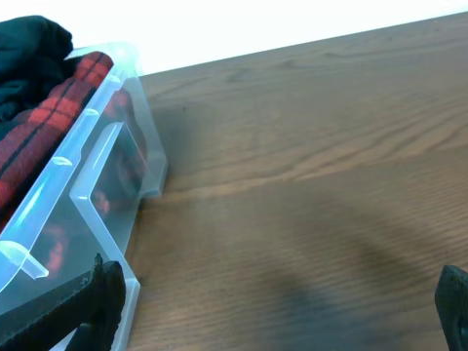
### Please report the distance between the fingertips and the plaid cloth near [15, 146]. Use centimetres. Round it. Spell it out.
twenty-one centimetres

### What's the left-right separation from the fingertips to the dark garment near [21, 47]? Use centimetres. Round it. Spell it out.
twenty centimetres left

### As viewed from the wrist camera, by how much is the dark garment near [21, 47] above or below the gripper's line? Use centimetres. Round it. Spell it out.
six centimetres up

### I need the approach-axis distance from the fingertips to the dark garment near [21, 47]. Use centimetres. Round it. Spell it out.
nineteen centimetres

